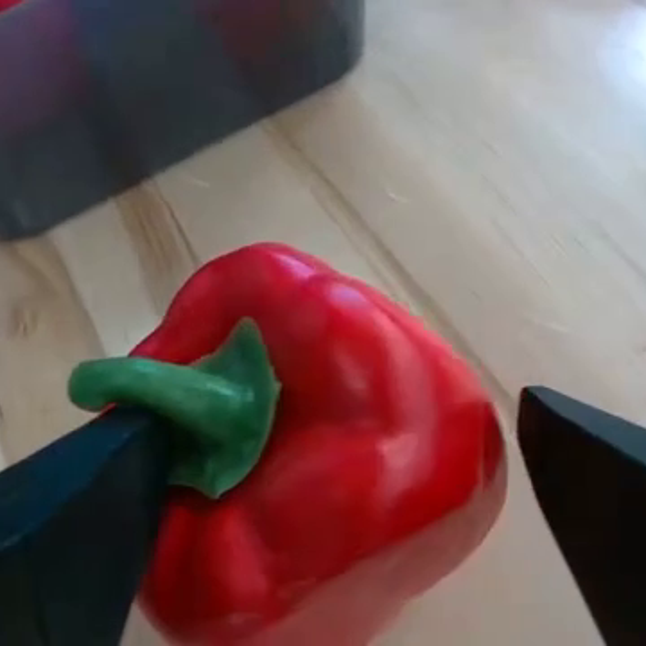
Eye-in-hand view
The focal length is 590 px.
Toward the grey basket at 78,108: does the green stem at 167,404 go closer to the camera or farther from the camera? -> farther
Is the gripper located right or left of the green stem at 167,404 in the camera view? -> right
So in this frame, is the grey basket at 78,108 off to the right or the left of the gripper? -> left
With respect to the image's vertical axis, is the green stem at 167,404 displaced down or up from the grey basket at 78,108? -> down
